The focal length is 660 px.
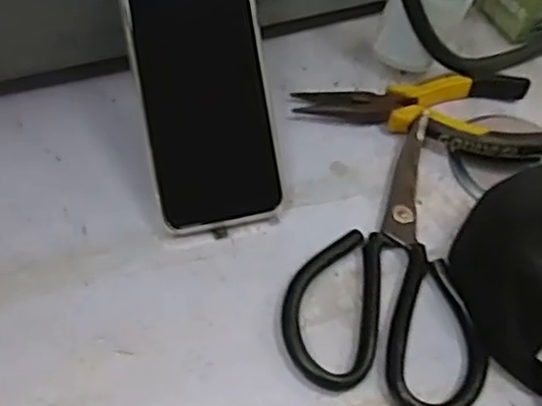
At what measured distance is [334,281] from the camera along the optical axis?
38.1cm

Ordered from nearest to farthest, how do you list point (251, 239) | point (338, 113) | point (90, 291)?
1. point (90, 291)
2. point (251, 239)
3. point (338, 113)

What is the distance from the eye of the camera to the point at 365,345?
358 mm

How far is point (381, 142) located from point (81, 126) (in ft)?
0.642

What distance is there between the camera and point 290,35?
49.0 centimetres

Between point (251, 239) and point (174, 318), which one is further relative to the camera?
point (251, 239)

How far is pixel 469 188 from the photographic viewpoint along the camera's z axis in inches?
17.28

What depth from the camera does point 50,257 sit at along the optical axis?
351mm

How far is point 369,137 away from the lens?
451 millimetres

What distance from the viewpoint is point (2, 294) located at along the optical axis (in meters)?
0.332

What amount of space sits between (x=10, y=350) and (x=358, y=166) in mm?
241

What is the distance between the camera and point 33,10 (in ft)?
1.283

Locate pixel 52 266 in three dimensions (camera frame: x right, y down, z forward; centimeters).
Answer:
(-12.0, 3.5, 34.8)

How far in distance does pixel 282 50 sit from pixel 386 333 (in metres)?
0.222

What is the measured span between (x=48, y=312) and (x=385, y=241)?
0.641 ft

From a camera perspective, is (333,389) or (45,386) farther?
(333,389)

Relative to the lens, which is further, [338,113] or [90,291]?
[338,113]

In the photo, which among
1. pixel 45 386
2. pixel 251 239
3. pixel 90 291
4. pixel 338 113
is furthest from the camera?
pixel 338 113

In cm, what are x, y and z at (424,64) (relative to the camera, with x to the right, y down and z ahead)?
(10.4, -9.6, 48.6)

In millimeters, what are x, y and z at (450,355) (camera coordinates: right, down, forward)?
(93, 81, 371)

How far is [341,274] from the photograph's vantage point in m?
0.386

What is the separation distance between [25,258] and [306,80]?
0.753 feet

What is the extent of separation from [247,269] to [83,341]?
0.102 meters
